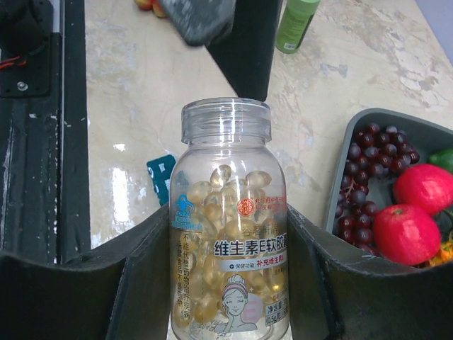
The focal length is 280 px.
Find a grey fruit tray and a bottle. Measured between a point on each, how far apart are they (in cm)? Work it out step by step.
Grey fruit tray: pixel (427, 136), depth ≈ 43.6 cm
Bottle: pixel (228, 240), depth ≈ 9.8 cm
Offset across the image ≈ 32.1 cm
Depth offset = 43.6 - 9.8 = 33.8 cm
Distance = √(offset across the image² + depth offset²) = √(32.1² + 33.8²) = 46.6 cm
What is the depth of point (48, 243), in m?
0.355
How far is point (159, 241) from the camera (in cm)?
10.1
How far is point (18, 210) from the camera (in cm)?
36.3
